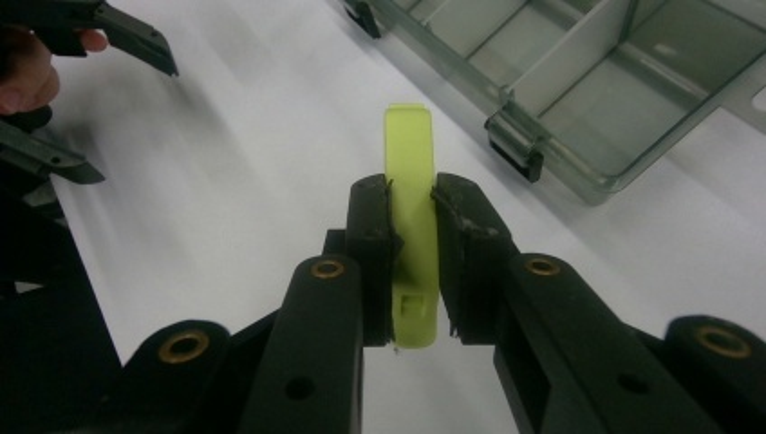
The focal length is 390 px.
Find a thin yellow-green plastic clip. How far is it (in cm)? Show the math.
Pixel: (407, 116)
Opposite edges: (406, 105), (417, 347)
Size in pixels = √((417 - 406)² + (347 - 105)²) = 242 px
True size ≈ 5.6 cm
Distance from the camera = focal length × true size / size in pixels = 390 × 5.6 / 242 = 9.0 cm
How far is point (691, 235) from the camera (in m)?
0.148
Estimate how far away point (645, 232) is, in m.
0.153
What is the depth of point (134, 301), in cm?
23.7
